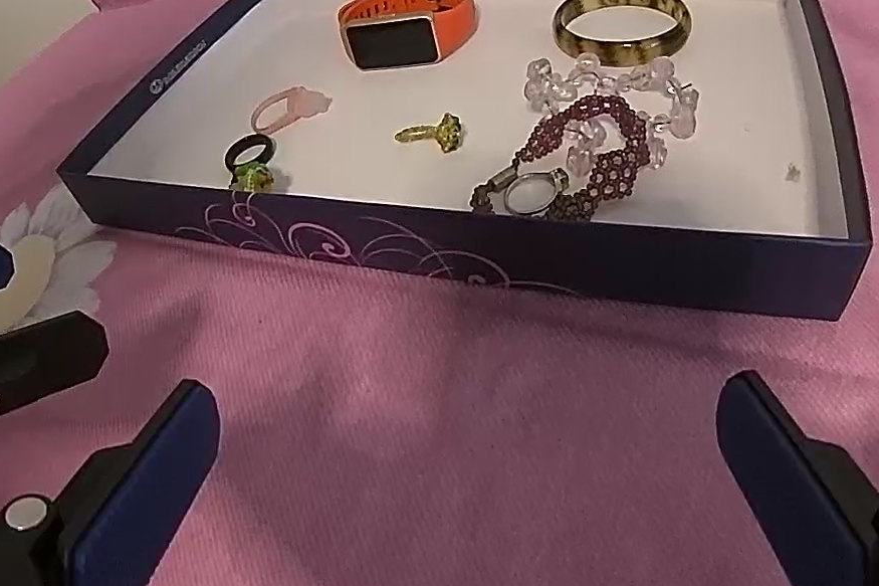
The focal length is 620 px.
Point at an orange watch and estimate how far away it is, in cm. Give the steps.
Location: (413, 23)
Opposite edges: (340, 35), (475, 12)
Span in the image = sqrt((475 - 340)^2 + (35 - 12)^2) = 137 px
True span: about 6.2 cm
Distance = focal length * true span / span in the image = 620 * 6.2 / 137 = 28.1 cm
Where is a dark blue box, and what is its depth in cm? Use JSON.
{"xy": [804, 272], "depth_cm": 13.3}
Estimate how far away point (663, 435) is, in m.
0.134
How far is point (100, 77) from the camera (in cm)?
36.1
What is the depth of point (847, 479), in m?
0.069
